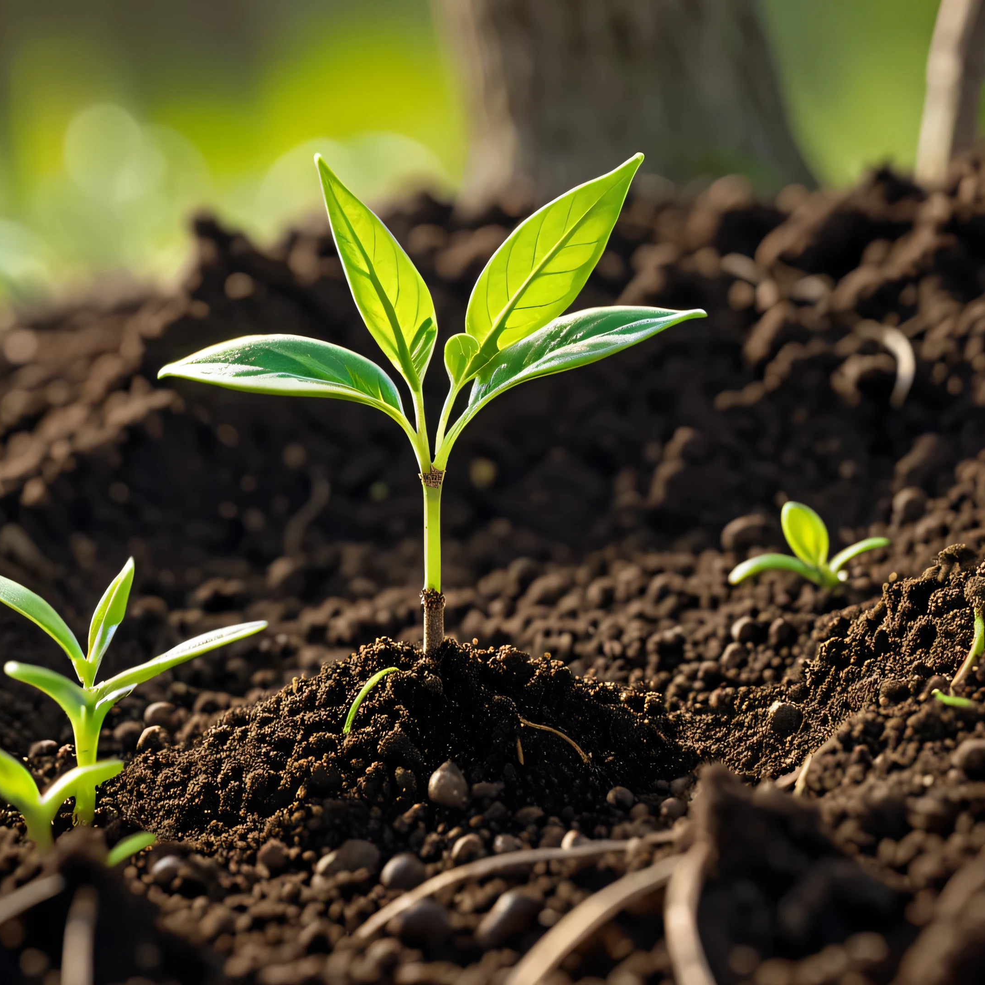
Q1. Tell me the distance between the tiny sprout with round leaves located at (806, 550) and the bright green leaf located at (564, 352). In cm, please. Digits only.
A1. 9.0

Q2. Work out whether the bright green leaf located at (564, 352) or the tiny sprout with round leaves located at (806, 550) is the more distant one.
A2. tiny sprout with round leaves

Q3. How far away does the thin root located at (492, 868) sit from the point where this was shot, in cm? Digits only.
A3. 23.1

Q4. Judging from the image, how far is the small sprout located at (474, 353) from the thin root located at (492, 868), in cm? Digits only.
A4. 9.3

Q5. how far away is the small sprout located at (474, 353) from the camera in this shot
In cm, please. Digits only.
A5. 25.6

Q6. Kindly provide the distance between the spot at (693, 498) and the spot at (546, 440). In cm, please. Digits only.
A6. 5.1

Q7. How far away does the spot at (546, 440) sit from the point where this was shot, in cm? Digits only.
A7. 39.2

